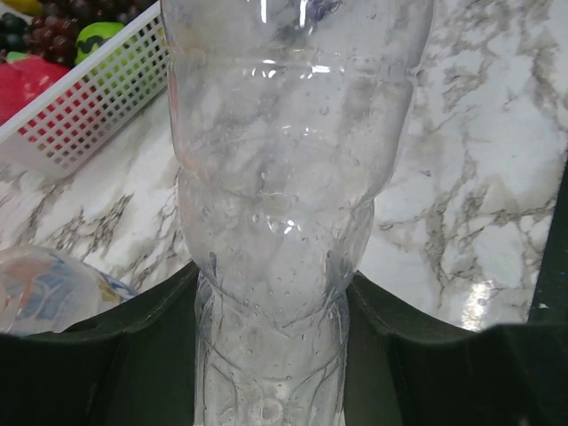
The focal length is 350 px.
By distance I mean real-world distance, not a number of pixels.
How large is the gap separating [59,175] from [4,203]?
0.080 meters

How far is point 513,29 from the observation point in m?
0.400

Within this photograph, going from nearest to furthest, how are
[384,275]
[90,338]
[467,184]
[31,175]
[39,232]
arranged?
[90,338] → [384,275] → [467,184] → [39,232] → [31,175]

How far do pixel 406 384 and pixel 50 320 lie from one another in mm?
147

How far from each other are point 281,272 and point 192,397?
70mm

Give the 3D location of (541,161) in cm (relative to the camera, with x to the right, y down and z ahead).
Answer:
(23.7, -5.1, 31.9)

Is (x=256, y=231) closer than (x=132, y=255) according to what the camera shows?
Yes

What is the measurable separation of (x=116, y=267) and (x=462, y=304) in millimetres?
309

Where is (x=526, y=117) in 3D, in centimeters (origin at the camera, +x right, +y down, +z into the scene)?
(24.0, -10.0, 34.3)

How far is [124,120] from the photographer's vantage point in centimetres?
40.5

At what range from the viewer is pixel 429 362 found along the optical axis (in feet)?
0.157

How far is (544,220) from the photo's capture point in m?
0.294

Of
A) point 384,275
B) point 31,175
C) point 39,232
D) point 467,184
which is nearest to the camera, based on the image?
point 384,275

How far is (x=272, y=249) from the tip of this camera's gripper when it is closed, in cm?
7.8

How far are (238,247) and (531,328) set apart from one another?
54 mm

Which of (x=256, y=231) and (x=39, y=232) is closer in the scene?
(x=256, y=231)

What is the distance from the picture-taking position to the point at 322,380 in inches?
3.05

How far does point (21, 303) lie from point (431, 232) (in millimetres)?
287

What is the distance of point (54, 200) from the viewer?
0.381 metres

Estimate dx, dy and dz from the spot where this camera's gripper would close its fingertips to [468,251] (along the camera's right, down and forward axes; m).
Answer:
(0.160, 0.010, 0.142)

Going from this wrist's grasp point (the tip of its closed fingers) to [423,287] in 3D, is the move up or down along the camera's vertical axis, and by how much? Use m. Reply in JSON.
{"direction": "down", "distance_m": 0.039}

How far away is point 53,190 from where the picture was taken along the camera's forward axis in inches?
15.25

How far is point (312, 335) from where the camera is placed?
74 mm

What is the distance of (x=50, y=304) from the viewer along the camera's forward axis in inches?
5.71

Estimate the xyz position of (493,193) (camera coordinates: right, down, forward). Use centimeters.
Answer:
(18.7, -2.1, 31.2)

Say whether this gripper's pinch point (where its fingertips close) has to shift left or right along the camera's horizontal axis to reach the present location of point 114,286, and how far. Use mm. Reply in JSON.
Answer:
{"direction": "left", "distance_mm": 85}

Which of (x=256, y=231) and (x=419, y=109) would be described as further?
(x=419, y=109)
